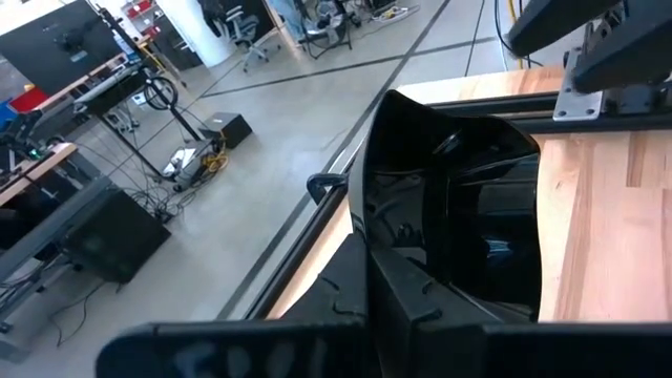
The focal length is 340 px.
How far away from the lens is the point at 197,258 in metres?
2.186

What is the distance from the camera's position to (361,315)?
6.1cm

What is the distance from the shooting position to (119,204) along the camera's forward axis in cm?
229.1

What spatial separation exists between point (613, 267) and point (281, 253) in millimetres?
1663

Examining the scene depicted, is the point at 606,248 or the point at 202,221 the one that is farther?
the point at 202,221

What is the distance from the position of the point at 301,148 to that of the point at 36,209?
1.866 m

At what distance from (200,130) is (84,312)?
1.791 meters

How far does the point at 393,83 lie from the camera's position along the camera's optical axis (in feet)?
8.773

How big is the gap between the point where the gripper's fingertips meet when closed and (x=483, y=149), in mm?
68

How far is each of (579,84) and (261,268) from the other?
1868 mm

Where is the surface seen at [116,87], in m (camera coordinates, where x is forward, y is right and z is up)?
(2.514, -1.665, 0.779)

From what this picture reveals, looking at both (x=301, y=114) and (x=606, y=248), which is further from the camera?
(x=301, y=114)

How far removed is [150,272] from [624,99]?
259.8cm

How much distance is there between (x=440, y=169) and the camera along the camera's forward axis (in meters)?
0.143

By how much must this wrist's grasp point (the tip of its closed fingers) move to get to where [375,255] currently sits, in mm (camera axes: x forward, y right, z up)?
(-19, 0, 2)

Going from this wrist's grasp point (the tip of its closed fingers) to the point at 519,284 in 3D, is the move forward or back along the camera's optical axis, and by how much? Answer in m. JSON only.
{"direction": "forward", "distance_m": 0.026}

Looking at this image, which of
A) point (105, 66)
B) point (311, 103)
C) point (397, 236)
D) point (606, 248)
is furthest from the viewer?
point (311, 103)

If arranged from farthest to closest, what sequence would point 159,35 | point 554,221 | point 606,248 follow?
point 159,35, point 554,221, point 606,248

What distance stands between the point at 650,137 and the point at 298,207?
180.1cm

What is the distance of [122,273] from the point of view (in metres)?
2.304

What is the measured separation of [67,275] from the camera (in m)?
2.802

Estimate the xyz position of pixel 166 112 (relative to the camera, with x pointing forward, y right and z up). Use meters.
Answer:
(4.458, -2.276, 1.044)

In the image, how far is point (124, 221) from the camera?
2314 millimetres

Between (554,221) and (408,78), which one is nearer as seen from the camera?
(554,221)

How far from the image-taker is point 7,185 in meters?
2.100

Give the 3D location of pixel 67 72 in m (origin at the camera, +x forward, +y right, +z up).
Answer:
(2.331, -1.881, 0.826)

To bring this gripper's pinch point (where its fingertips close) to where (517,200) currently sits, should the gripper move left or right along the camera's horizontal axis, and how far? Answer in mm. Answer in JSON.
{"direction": "right", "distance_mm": 63}
